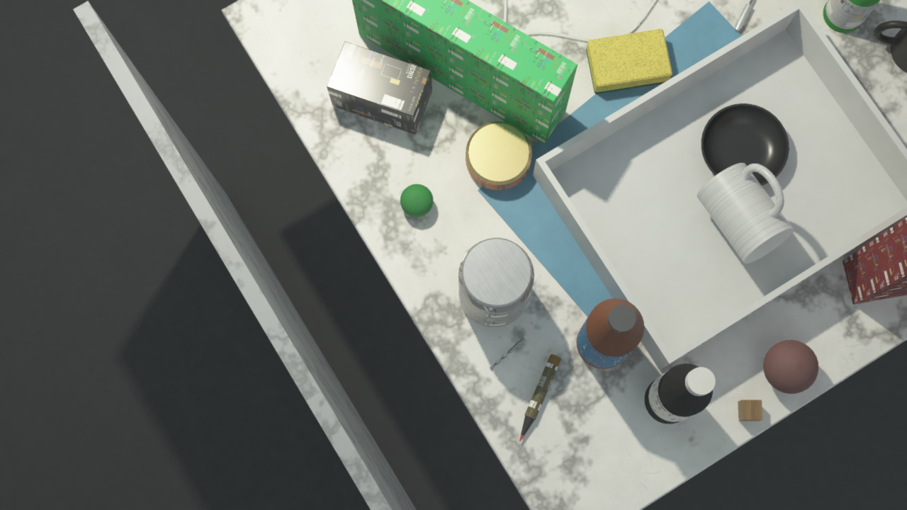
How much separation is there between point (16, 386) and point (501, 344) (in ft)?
3.759

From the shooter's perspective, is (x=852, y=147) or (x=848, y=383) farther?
(x=848, y=383)

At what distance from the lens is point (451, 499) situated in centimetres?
234.4

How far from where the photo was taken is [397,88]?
1.634 m

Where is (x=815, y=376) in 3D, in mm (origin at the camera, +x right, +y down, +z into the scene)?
(444, 149, 1590)

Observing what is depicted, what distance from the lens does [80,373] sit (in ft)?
7.851

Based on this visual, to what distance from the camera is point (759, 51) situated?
1.720 meters

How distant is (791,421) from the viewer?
7.771 feet

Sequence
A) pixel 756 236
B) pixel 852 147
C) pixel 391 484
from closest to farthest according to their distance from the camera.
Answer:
pixel 756 236 → pixel 852 147 → pixel 391 484

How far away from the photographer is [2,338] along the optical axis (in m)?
2.407

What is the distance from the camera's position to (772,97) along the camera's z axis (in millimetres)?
1707

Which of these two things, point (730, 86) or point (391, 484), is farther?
point (391, 484)

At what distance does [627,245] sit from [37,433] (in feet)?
4.121

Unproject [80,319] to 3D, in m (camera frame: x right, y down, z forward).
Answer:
(-0.694, 0.119, 2.413)

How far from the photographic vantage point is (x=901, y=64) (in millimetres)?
1709

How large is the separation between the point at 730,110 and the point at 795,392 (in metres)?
0.373

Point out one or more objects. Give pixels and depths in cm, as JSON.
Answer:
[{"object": "box", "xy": [380, 87], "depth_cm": 163.4}]

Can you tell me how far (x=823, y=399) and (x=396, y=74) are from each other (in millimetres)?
1162
